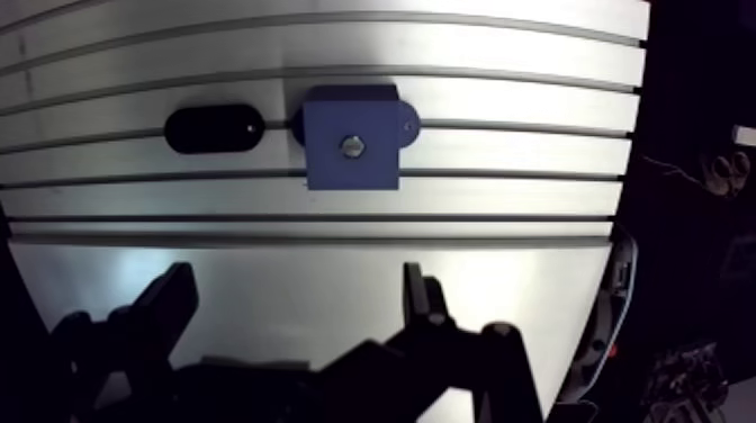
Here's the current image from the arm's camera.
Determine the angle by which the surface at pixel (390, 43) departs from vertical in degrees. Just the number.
90

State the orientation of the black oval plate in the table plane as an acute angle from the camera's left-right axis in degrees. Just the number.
0

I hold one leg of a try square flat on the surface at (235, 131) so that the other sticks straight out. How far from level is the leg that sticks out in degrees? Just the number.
76

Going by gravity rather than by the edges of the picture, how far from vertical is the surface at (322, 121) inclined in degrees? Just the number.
88

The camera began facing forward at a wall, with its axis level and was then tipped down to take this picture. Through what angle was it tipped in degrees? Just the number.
64

